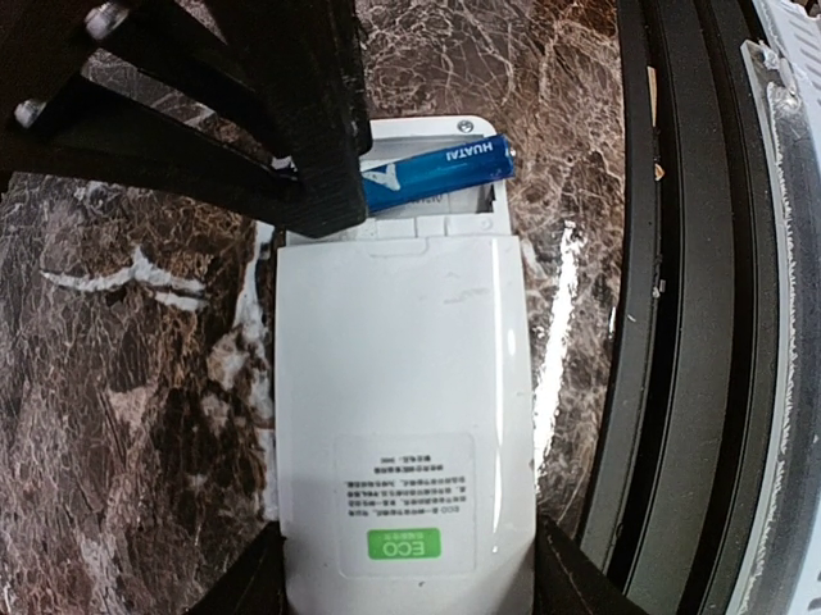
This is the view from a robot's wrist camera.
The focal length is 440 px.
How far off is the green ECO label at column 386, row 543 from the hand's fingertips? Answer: 14 millimeters, roughly.
